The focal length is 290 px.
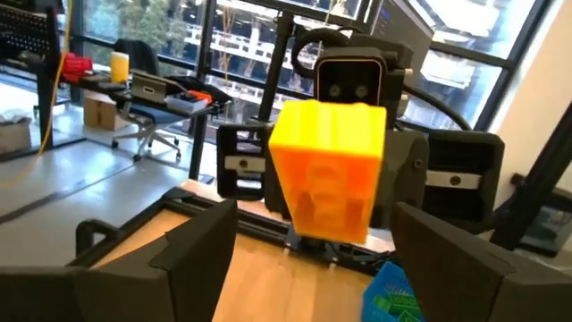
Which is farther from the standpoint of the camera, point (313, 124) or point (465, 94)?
point (465, 94)

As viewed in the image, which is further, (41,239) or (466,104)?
(466,104)

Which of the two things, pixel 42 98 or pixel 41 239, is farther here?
pixel 42 98

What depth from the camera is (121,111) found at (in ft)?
8.867

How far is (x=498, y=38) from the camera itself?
288.4 centimetres

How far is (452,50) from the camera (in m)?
2.982

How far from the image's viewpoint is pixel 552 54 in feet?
8.142

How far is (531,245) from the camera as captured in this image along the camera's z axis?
2851 millimetres

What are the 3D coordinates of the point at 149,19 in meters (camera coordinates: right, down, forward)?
(-1.611, -1.673, 3.316)

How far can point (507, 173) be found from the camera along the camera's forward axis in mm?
2819

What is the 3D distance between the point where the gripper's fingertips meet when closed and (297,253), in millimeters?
574

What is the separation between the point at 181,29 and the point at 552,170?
3.621 metres

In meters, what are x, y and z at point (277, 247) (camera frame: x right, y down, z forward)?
(-0.026, 0.191, 0.661)

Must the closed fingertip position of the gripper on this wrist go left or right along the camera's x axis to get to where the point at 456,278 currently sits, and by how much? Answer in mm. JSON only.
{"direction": "right", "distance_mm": 31}

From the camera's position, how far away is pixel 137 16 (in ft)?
10.911

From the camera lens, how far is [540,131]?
2.620m

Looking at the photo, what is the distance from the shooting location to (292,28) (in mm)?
1023

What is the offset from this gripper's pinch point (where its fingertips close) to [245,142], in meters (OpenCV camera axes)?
(-0.044, -0.035, 0.113)

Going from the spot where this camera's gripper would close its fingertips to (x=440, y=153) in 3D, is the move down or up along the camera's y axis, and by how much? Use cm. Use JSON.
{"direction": "up", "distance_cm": 2.6}

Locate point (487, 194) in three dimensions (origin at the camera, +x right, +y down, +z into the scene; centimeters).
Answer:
(13.3, 2.0, 19.1)

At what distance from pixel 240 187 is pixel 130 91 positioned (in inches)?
80.34

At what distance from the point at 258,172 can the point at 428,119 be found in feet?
11.191

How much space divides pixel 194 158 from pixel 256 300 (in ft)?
6.390

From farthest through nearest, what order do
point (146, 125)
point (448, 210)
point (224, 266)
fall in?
point (146, 125), point (448, 210), point (224, 266)

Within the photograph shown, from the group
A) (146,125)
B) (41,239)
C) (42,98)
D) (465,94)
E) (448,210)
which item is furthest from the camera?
(465,94)

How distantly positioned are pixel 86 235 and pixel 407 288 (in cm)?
62.8

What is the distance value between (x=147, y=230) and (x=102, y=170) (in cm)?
226.9
